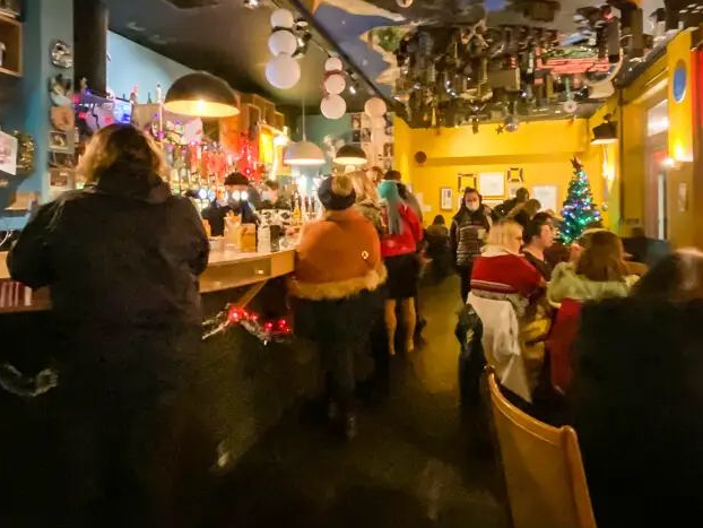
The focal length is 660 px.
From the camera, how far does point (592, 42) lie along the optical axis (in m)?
7.70

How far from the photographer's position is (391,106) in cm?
1238

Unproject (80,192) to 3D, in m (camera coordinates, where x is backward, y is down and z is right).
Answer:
(-2.02, -0.23, -0.86)

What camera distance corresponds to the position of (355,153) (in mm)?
8730

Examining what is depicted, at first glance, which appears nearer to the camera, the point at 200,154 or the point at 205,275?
the point at 205,275

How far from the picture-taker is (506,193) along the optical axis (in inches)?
620

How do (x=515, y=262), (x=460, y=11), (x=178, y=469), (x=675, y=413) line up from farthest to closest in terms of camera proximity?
(x=460, y=11) > (x=515, y=262) > (x=178, y=469) > (x=675, y=413)

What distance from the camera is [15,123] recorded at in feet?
15.8

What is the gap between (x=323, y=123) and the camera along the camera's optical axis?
12999 millimetres

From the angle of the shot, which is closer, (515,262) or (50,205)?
(50,205)

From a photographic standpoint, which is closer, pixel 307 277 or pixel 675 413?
pixel 675 413

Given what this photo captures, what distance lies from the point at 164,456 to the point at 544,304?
2167mm

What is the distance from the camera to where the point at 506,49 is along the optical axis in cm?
752

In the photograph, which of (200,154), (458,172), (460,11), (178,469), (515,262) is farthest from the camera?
(458,172)

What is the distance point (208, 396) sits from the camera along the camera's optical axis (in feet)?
10.4

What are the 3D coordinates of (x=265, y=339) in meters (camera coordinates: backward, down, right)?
(-3.86, 0.45, -0.52)

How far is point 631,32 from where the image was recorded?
5943 millimetres

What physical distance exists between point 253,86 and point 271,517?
305 inches

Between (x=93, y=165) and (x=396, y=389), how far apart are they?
11.3 feet

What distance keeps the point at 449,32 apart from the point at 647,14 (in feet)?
7.09

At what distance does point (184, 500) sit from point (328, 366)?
1.28m

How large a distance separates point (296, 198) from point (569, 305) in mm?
4550

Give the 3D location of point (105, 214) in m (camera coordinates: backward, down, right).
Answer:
(-2.00, -0.16, -0.77)
